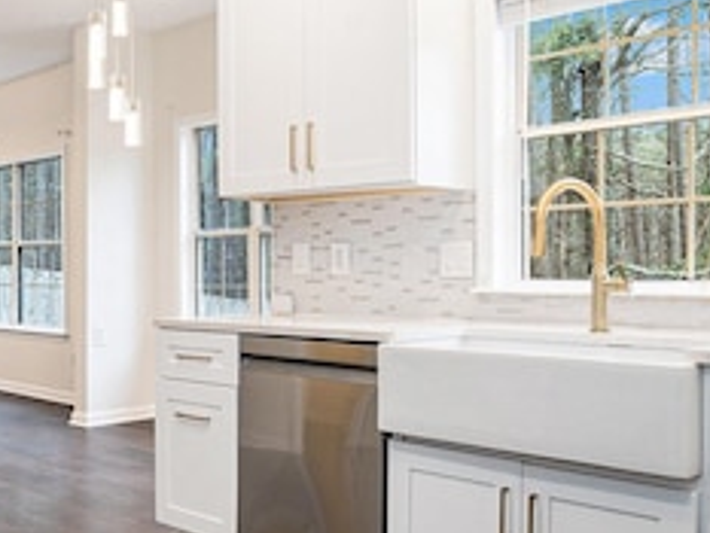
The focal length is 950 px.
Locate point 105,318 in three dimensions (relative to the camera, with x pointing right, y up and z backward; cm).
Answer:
(-173, -36, -644)

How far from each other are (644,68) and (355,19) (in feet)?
2.98

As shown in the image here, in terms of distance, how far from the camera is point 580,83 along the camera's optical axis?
341 cm

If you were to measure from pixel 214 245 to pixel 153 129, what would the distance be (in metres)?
0.98

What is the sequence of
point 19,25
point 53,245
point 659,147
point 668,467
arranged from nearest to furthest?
1. point 668,467
2. point 659,147
3. point 19,25
4. point 53,245

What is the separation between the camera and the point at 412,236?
364 centimetres

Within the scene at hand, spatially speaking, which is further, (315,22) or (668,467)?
(315,22)

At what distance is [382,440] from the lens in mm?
2999

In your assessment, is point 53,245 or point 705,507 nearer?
point 705,507

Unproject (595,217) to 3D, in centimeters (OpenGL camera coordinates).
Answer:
(67, 14, -309)

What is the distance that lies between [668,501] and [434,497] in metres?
0.63

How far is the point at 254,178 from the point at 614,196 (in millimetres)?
1221

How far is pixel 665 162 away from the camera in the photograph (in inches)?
127

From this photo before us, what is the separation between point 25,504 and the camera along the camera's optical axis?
4088 mm

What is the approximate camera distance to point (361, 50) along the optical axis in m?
3.38

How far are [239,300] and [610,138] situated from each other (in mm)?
3397

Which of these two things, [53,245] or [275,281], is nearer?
[275,281]

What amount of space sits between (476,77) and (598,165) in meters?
0.50

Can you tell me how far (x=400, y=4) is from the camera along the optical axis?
3294mm

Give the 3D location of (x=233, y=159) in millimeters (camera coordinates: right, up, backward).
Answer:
(-487, 420, -3752)

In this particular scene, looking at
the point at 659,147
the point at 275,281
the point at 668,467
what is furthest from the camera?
the point at 275,281

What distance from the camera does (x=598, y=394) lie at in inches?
100

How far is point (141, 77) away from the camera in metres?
6.63
